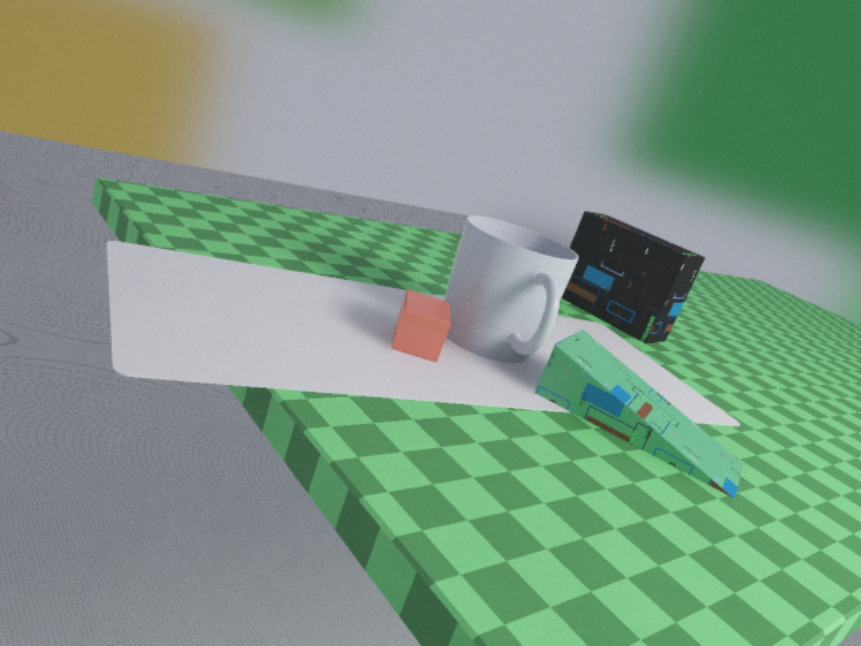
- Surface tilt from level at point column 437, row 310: 0°
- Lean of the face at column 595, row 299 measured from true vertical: 0°
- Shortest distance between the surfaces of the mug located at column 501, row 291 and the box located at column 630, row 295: 19.9 centimetres
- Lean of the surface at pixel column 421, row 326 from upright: 0°
